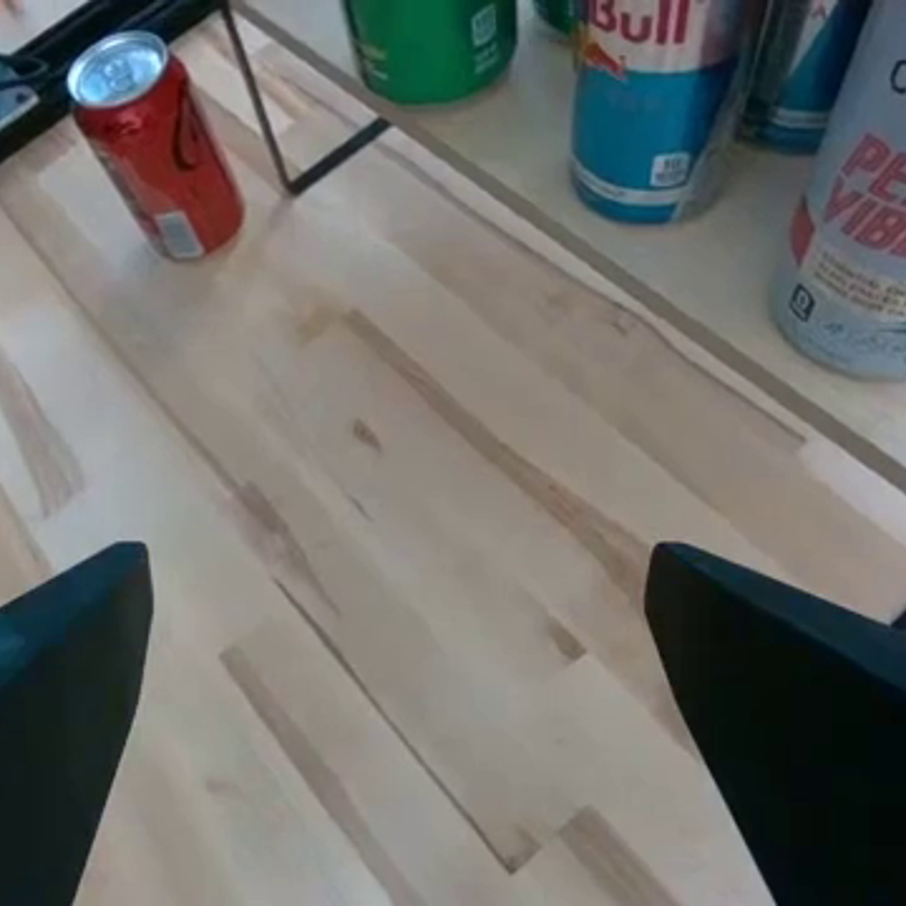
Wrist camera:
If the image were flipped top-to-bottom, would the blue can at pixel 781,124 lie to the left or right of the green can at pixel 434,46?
right
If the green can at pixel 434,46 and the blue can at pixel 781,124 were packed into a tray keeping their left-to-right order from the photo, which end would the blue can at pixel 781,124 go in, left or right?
right
